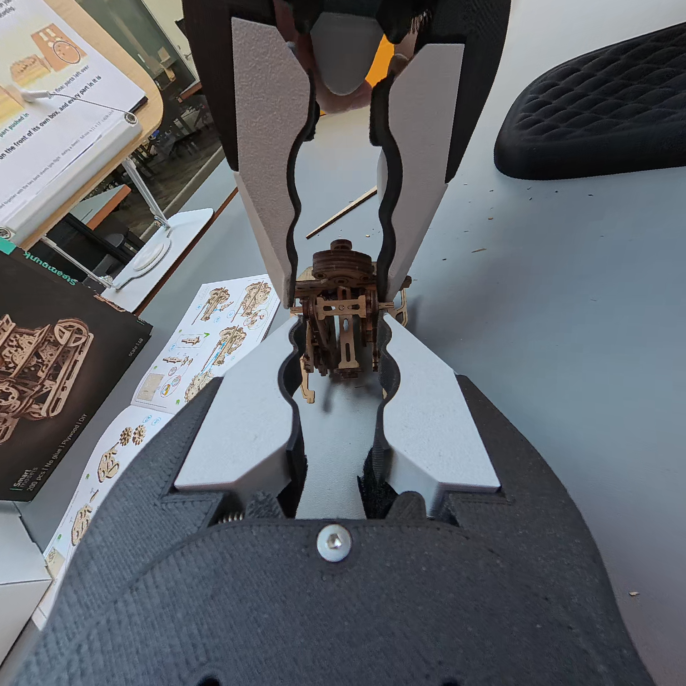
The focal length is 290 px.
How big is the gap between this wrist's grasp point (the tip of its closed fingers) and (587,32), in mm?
372

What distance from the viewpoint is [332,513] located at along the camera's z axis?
0.489ft

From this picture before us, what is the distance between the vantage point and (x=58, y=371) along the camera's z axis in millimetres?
276

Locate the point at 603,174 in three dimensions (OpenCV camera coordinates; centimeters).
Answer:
(16.4, -10.6, 18.1)

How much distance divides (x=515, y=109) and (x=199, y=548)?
32.4cm

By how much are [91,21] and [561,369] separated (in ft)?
1.93

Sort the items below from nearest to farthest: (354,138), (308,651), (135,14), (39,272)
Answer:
(308,651)
(39,272)
(354,138)
(135,14)

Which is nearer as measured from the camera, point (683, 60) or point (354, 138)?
point (683, 60)

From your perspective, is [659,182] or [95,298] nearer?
[659,182]

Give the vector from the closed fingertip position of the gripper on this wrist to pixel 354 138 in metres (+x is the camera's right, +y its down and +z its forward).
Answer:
(0.016, -0.252, 0.221)

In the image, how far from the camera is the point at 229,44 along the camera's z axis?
89 millimetres

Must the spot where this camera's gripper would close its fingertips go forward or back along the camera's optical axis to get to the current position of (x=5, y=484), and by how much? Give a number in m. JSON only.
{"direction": "forward", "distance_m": 0.105}

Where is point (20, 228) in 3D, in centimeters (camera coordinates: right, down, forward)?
(-32.8, -11.7, 29.2)

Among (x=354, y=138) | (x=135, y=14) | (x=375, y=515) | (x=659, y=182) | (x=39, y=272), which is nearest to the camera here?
(x=375, y=515)

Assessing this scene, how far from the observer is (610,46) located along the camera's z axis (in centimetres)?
20.9

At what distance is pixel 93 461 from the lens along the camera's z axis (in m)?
0.25

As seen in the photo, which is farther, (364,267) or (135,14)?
(135,14)

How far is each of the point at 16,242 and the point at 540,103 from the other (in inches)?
19.52

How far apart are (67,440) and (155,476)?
33.2 cm

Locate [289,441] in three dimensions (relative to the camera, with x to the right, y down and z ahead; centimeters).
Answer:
(-1.3, 2.5, 7.3)

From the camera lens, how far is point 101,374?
0.30 meters

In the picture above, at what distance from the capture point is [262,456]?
0.226 feet

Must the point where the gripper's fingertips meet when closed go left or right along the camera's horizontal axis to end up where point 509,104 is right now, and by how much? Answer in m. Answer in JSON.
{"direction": "right", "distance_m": 0.152}

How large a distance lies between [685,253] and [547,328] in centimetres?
7.0

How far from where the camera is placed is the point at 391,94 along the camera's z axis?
0.10m

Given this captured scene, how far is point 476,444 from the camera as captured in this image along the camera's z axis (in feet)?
0.23

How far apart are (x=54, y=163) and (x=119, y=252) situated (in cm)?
102.0
